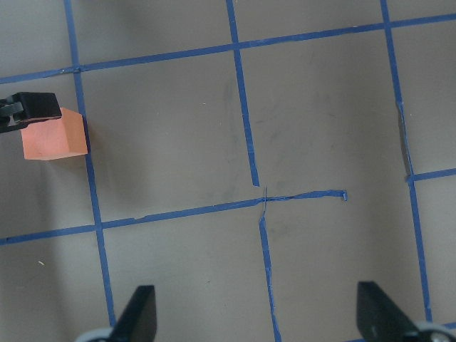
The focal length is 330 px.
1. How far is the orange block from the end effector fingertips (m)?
It's 0.382 meters.
